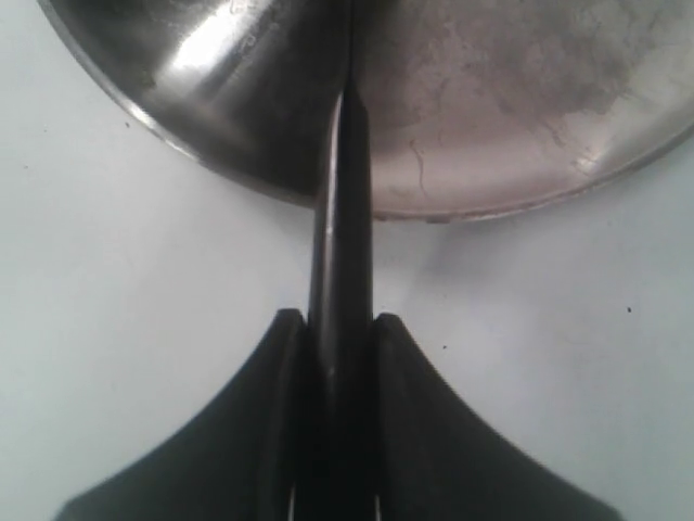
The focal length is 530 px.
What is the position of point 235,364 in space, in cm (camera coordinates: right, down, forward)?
(-3.7, 4.4, 18.2)

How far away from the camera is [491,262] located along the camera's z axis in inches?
7.28

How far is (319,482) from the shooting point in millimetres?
98

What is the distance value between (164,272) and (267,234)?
0.04m

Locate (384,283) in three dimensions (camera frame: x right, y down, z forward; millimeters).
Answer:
(14, 17, 186)

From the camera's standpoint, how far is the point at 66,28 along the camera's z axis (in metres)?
0.19

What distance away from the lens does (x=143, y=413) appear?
0.18m

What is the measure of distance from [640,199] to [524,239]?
4.1 cm

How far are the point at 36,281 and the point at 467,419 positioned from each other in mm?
171

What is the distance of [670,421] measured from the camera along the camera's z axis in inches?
6.77

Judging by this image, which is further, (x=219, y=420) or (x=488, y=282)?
(x=488, y=282)

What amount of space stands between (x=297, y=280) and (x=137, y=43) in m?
0.10

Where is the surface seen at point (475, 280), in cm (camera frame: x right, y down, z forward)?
(4.5, 1.5, 18.4)

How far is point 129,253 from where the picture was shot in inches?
7.54

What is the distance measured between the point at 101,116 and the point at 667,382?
217 millimetres

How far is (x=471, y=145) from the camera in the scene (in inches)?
7.26

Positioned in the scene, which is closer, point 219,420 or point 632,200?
point 219,420

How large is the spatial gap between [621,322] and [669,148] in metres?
0.06

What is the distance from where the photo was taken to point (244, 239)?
0.624 ft

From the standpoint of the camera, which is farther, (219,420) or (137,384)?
(137,384)

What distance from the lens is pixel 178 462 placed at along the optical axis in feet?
0.22
